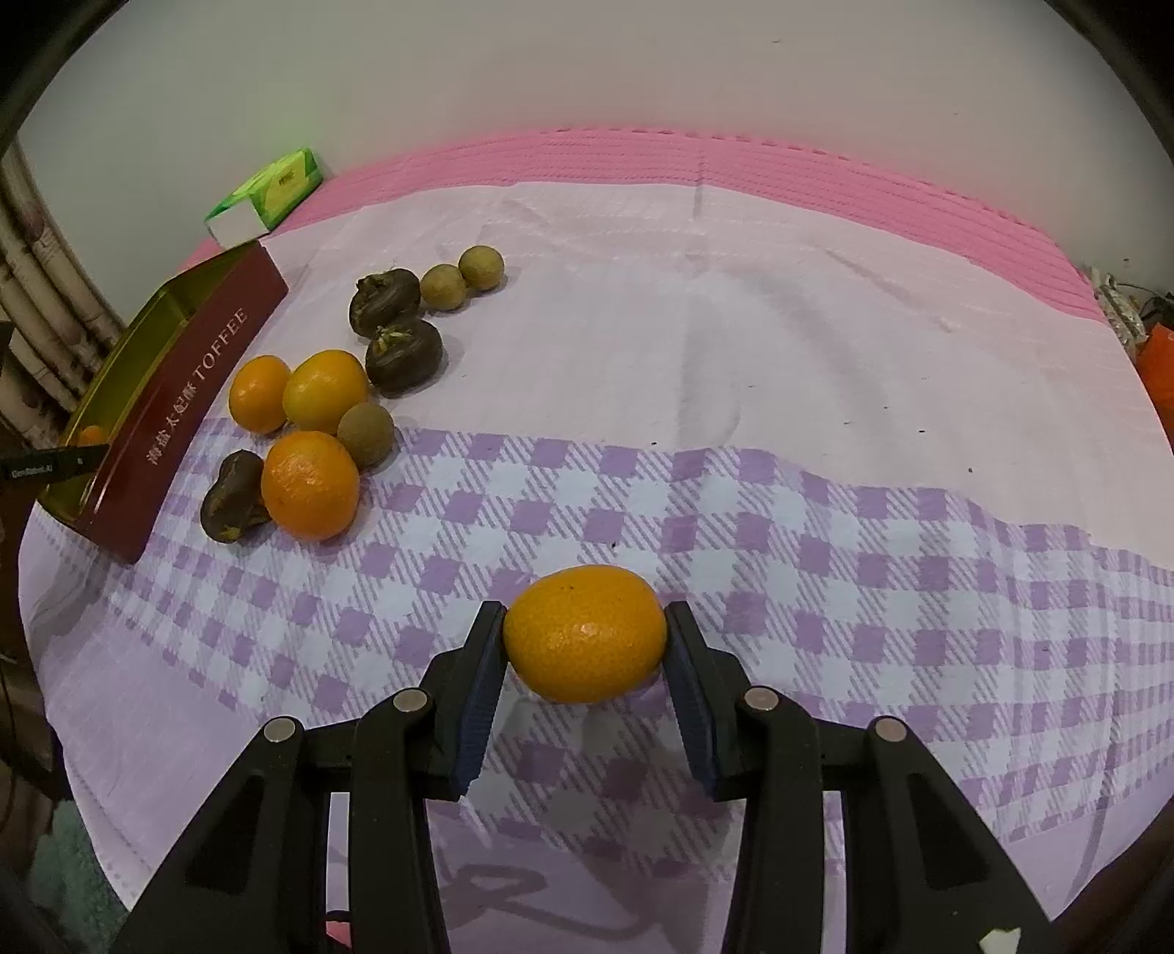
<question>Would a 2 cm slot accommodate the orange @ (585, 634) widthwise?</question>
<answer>nope</answer>
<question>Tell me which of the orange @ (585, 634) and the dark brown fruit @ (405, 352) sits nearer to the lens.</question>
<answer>orange</answer>
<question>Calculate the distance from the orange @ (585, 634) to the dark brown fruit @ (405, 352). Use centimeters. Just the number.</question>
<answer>14.4</answer>
